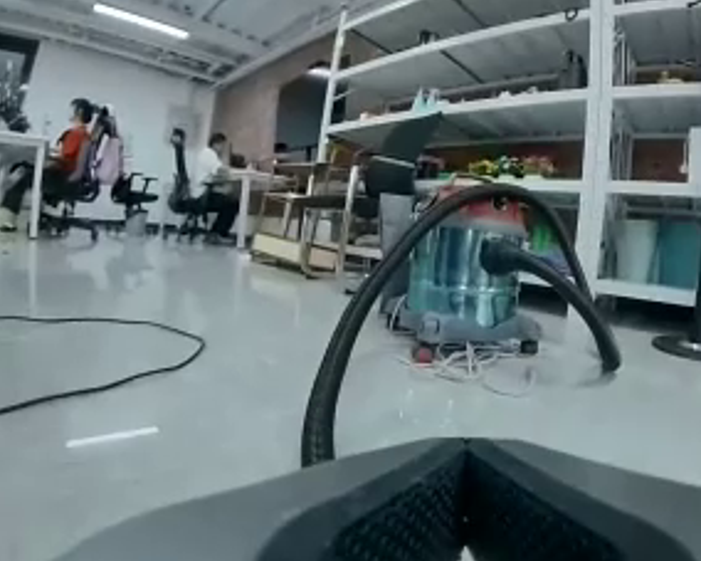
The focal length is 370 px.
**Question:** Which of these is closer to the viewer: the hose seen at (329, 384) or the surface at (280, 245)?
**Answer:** hose seen at (329, 384)

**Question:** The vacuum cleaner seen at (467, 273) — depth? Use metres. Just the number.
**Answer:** 0.85

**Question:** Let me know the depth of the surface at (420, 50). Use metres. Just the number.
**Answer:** 2.04

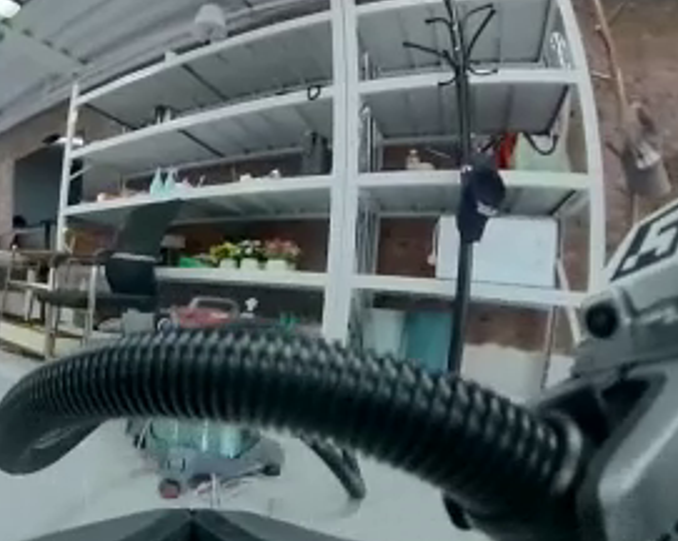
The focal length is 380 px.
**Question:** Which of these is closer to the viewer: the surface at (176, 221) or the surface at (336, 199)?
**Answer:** surface at (336, 199)

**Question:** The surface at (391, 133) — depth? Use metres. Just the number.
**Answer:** 2.23

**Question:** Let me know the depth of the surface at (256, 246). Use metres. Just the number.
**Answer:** 2.07

